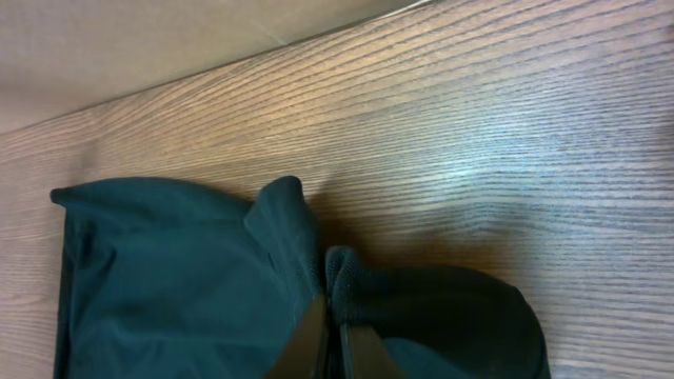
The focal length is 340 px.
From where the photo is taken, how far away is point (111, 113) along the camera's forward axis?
427mm

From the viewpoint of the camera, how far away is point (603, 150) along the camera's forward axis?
205 mm

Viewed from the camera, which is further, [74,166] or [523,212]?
[74,166]

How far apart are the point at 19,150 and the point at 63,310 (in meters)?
0.28

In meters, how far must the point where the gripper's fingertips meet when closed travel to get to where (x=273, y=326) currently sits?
0.22

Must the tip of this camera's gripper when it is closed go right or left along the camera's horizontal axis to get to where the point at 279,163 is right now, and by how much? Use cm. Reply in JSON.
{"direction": "left", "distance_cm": 4.9}

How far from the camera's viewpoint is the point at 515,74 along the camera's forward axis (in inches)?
9.03

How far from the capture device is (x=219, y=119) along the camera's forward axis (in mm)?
345

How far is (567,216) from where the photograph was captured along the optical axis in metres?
0.21

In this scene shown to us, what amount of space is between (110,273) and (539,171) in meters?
0.45

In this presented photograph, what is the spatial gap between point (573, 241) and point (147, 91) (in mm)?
439

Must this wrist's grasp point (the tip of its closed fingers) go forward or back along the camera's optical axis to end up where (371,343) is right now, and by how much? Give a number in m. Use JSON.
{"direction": "back", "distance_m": 0.030}

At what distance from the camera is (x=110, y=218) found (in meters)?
0.40

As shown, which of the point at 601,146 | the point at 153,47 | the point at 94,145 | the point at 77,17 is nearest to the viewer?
the point at 601,146

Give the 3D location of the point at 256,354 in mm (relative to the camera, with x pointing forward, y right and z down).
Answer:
(296, -67, 145)

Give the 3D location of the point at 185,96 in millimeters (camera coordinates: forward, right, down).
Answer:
(370, -161, -99)

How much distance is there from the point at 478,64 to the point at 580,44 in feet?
0.20

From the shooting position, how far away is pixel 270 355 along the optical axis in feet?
0.95

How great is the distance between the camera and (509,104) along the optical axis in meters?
0.23

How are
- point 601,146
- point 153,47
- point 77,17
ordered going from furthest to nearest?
point 153,47 > point 77,17 > point 601,146

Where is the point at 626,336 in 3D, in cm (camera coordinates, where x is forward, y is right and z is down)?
(19.4, 16.7, 8.5)

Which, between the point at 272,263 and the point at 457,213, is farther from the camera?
the point at 272,263

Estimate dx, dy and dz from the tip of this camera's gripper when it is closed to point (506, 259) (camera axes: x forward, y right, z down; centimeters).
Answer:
(12.9, 11.3, 1.2)

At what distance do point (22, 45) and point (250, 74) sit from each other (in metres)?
0.20

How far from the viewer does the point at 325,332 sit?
0.07 meters

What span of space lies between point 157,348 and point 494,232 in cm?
34.2

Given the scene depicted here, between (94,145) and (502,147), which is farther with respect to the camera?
(94,145)
